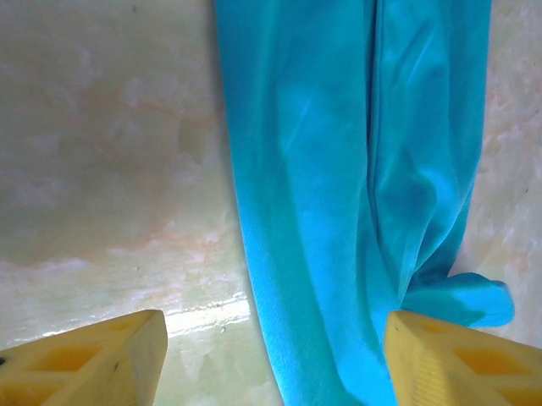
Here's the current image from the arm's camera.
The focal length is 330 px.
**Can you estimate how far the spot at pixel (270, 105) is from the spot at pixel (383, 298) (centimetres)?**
12.6 centimetres.

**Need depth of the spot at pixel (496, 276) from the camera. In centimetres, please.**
29.2 centimetres.

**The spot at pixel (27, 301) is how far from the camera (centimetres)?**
12.7 centimetres.

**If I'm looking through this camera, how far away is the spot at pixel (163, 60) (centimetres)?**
14.2 centimetres.

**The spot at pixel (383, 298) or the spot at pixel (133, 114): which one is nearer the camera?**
The spot at pixel (133, 114).

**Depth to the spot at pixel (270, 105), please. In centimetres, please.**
16.3 centimetres.

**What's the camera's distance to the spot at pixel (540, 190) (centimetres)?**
31.6 centimetres.

